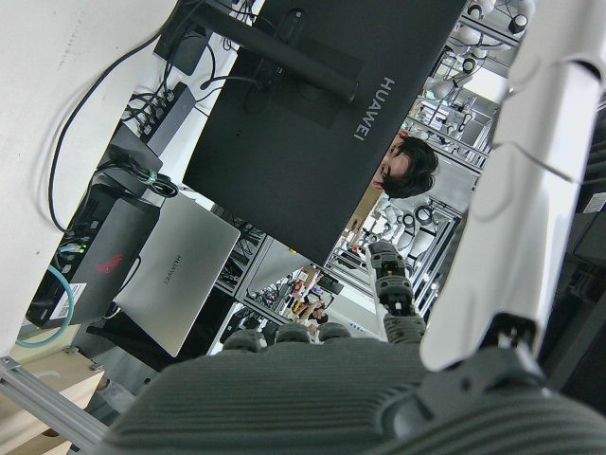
Prompt: Give the depth of the surface at [164, 37] relative to the camera. In m, please. Roughly is fine. Digits only.
Response: 0.72

Prompt: Give the depth of the surface at [413, 422] relative to the camera. In m, please. Roughly is fine. Digits only.
Response: 0.08

Prompt: Give the depth of the surface at [427, 385] relative to the camera. In m, please. Roughly is fine. Digits only.
Response: 0.08

Prompt: Give the depth of the surface at [410, 354] relative to the camera. In m, please. Roughly is fine. Digits only.
Response: 0.10

Prompt: Give the depth of the surface at [153, 27] relative to the camera. In m, please. Roughly is fine. Digits only.
Response: 0.58

Prompt: Give the depth of the surface at [261, 212] relative to the camera. In m, please. Roughly is fine. Digits only.
Response: 0.77

Prompt: Report the point-to-point distance between the surface at [410, 354] and the surface at [153, 27]. In m, please. Roughly is fine. Digits only.
Response: 0.61

Prompt: Depth to the surface at [7, 427], please. In m, please. Roughly is fine. Digits only.
Response: 0.69

